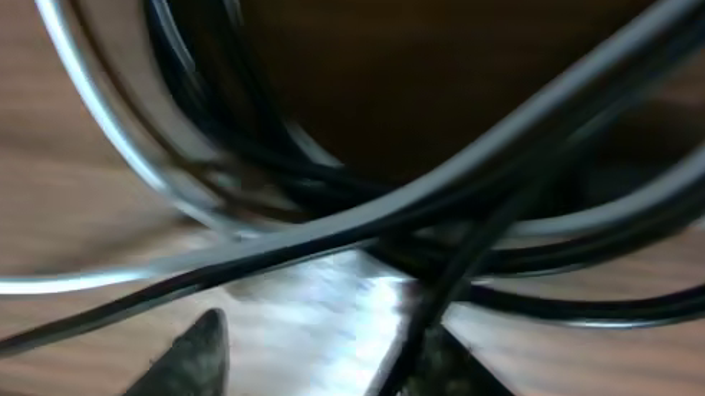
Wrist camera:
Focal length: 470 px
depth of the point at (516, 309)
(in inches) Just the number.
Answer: 3.8
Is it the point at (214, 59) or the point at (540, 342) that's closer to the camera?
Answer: point at (214, 59)
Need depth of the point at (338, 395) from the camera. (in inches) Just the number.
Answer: 4.7
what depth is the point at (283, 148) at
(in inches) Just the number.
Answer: 3.5
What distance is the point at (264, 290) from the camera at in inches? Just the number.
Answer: 4.2
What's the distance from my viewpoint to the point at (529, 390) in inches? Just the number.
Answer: 4.5
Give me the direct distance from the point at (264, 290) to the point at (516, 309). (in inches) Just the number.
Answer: 2.1
